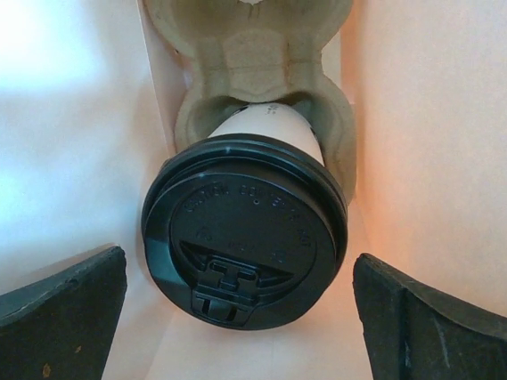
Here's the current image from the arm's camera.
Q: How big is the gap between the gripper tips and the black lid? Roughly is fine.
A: 0.02 meters
